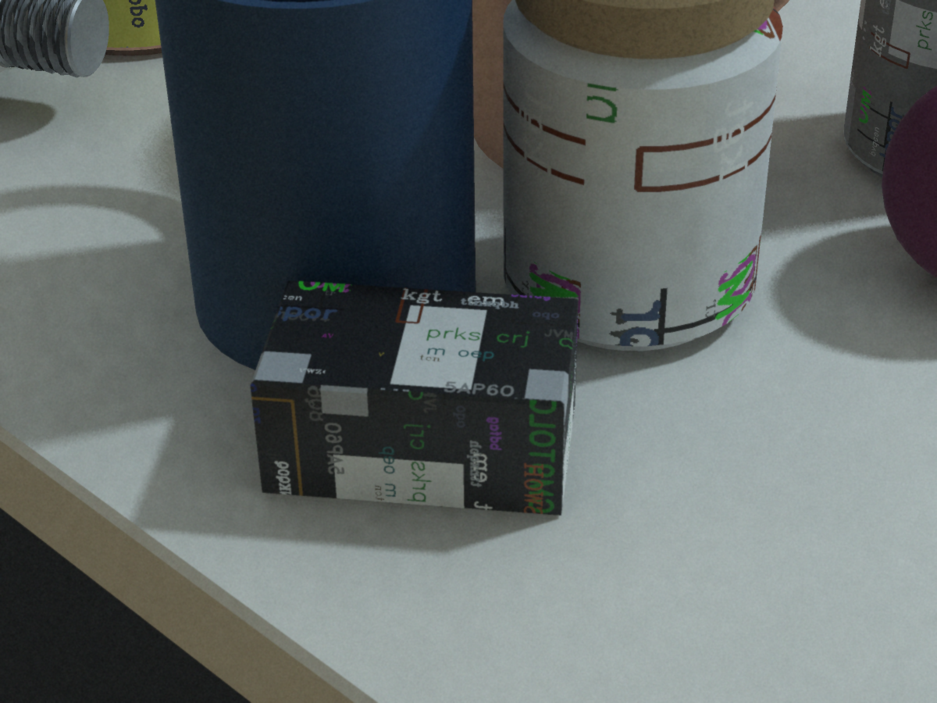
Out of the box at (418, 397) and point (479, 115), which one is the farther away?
point (479, 115)
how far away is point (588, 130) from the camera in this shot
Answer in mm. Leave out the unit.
395
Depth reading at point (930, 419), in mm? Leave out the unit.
414
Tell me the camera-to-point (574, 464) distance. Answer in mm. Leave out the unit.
403
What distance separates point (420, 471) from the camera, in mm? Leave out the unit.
386
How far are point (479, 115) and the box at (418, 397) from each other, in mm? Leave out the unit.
156
